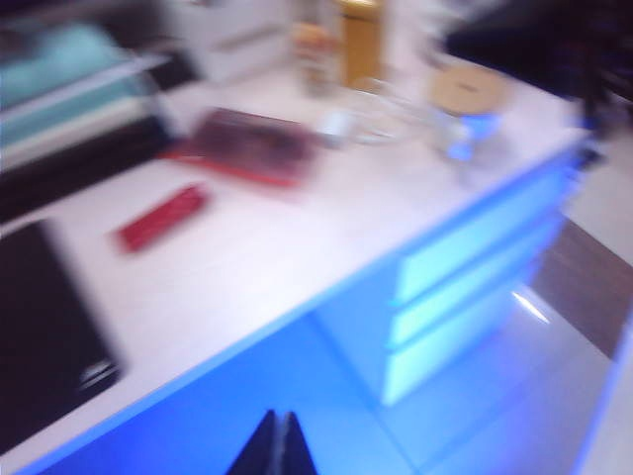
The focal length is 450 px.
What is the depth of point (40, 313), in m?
0.504
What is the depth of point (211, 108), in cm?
66.7
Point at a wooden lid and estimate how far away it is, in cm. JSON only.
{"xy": [467, 89], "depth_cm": 57.8}
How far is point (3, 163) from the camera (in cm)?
56.8
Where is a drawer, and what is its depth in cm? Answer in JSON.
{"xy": [485, 225], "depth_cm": 66.3}
